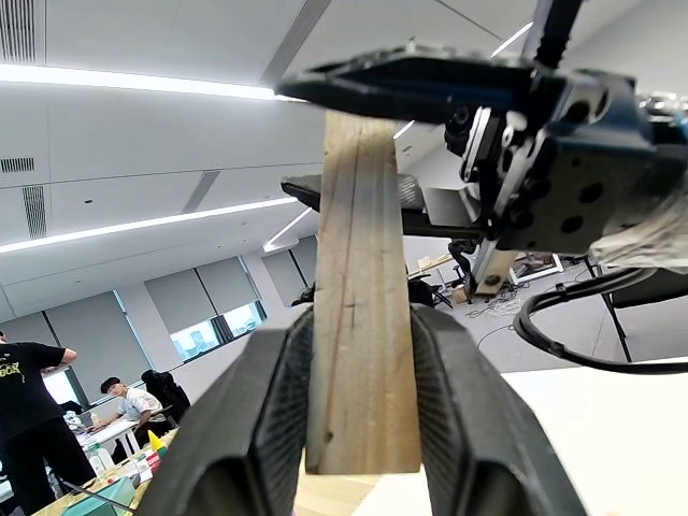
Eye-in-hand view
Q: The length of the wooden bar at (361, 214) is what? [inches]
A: 4.4 inches
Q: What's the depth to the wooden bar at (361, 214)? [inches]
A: 4.2 inches
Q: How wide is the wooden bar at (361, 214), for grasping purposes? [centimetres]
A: 2.6 centimetres
